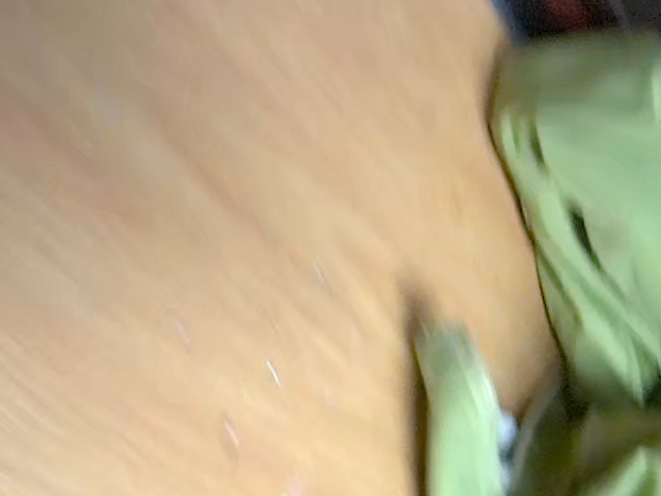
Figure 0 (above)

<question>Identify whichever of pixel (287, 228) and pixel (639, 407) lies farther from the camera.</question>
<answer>That's pixel (639, 407).</answer>
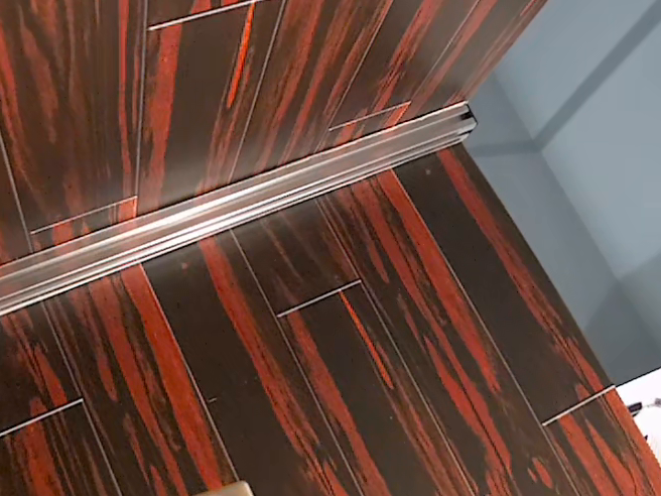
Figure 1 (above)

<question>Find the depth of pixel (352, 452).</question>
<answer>Close to 699mm.</answer>
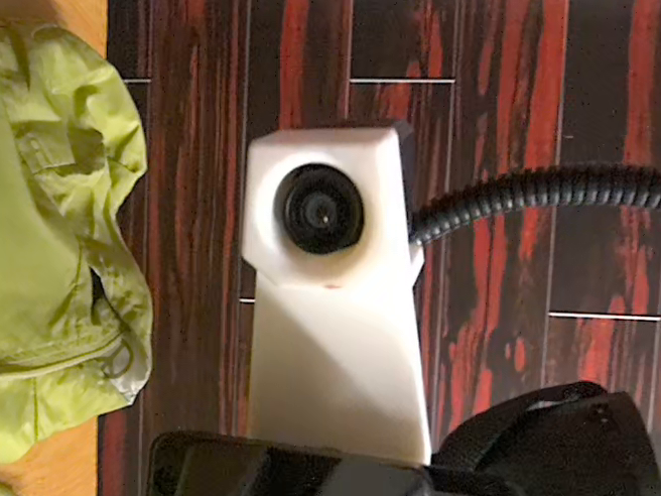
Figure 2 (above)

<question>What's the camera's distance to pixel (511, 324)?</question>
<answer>757mm from the camera.</answer>
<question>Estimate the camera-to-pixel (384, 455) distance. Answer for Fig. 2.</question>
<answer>Roughly 176mm from the viewpoint.</answer>
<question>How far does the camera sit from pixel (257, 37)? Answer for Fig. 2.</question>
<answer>789mm or so.</answer>
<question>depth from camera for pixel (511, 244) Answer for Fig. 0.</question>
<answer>412mm.</answer>
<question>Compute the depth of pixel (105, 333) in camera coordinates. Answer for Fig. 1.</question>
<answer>Roughly 684mm from the viewpoint.</answer>
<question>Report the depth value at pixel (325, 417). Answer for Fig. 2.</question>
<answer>I'd estimate 175mm.</answer>
